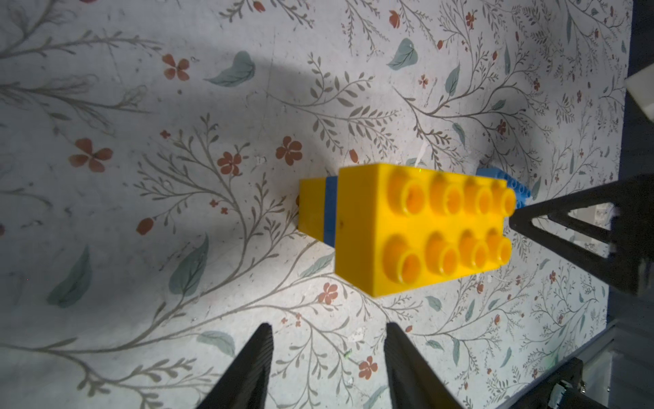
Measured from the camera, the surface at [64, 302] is 10cm away.
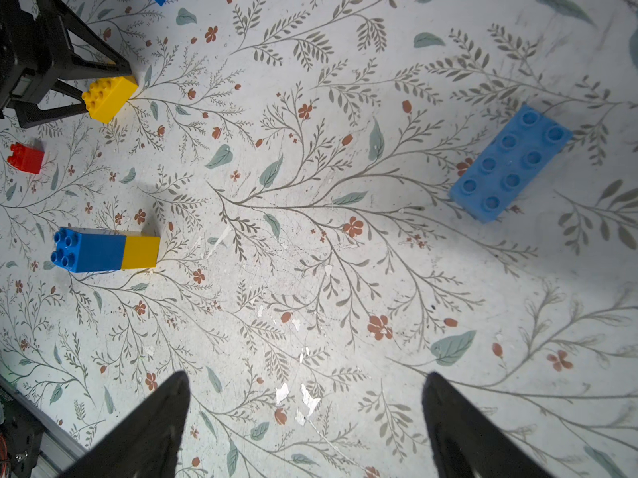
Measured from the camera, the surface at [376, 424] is 21cm away.
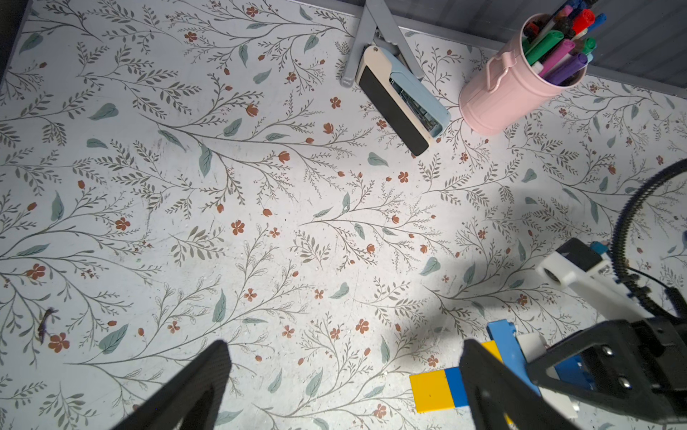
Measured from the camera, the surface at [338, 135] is 35cm away.
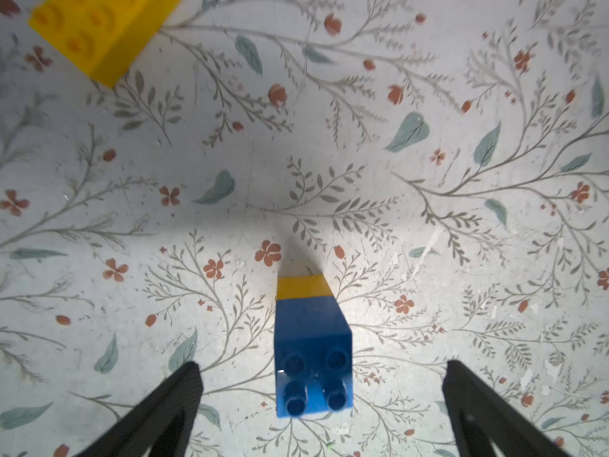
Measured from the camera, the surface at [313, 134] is 16cm away.
